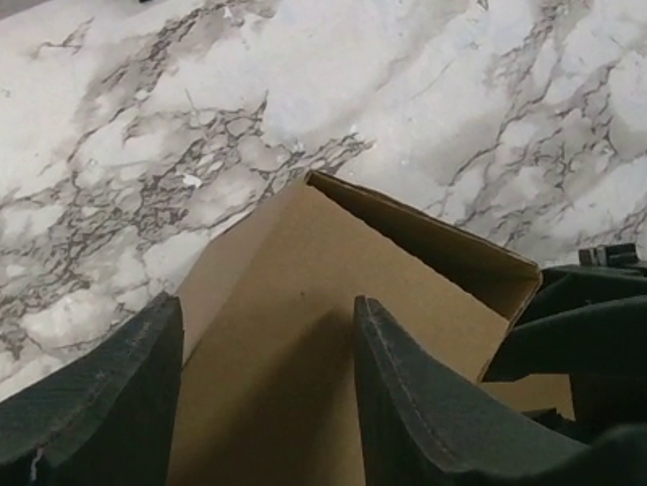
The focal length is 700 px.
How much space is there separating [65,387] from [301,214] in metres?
0.072

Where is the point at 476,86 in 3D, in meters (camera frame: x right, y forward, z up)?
(0.080, 0.371, 0.083)

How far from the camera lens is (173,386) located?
0.439 feet

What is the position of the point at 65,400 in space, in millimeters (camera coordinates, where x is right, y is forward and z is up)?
(-33, 89, -20)

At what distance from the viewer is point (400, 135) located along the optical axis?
35.8cm

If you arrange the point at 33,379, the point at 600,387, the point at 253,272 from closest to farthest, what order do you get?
1. the point at 253,272
2. the point at 600,387
3. the point at 33,379

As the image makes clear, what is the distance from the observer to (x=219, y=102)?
337 mm

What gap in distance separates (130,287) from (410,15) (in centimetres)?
19.9

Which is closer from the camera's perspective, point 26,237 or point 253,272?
point 253,272

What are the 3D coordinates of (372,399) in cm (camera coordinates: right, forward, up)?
(0.8, 11.3, -2.5)

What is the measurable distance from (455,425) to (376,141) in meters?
0.282

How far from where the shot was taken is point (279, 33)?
347 mm

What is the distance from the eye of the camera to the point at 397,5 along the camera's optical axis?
364mm

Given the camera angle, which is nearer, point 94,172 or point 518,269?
point 518,269

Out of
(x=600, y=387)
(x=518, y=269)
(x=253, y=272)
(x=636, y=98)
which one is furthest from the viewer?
(x=636, y=98)

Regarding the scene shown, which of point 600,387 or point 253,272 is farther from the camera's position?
point 600,387

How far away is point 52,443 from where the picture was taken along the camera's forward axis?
0.243 feet

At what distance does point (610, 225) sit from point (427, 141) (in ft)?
0.368

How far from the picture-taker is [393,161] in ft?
1.165

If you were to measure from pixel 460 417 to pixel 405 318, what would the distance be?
0.074 meters

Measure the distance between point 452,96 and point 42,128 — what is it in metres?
0.204

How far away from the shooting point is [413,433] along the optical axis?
3.14 inches

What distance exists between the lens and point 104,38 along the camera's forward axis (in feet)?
1.070
